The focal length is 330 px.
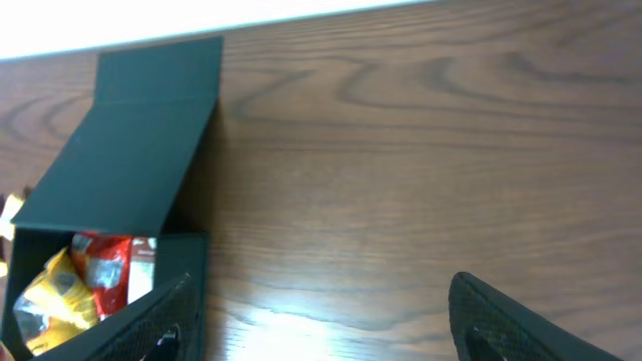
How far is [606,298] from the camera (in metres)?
0.270

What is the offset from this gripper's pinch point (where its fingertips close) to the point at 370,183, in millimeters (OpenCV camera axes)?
(54, -30, 241)

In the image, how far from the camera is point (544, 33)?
30.6 centimetres

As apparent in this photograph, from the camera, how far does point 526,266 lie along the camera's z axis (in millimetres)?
289

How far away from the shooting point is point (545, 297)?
0.282m

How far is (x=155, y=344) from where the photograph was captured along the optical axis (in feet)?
0.261

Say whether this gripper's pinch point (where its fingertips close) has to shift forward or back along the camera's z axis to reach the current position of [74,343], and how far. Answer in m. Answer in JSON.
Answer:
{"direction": "back", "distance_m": 0.033}

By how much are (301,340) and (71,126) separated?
432mm

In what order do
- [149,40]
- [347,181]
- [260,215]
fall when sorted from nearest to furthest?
[347,181]
[260,215]
[149,40]

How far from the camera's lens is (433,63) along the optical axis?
1.087ft

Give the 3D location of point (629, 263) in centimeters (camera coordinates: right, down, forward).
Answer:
(25.9, 7.0, 26.9)

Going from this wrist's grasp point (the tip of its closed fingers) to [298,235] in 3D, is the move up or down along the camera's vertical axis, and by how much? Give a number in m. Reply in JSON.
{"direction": "down", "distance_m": 0.026}

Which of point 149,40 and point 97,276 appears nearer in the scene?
point 97,276

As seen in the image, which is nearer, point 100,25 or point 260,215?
point 260,215

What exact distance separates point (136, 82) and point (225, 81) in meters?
0.136

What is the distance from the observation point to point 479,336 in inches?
2.84

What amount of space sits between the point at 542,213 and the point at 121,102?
19.98 inches

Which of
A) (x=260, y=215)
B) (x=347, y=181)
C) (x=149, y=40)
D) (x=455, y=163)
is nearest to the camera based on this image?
(x=455, y=163)

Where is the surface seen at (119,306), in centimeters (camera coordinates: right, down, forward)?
(-22.7, 14.6, 36.9)

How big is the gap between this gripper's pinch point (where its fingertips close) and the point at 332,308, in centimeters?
25.8

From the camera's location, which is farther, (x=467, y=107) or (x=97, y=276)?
(x=97, y=276)

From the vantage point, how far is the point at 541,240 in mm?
288

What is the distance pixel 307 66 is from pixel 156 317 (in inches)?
13.16

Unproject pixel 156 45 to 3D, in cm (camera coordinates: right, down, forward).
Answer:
(-21.7, -17.9, 43.5)

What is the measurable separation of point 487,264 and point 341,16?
0.981 ft

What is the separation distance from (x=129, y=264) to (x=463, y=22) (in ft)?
1.470

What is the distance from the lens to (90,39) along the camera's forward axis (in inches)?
18.34
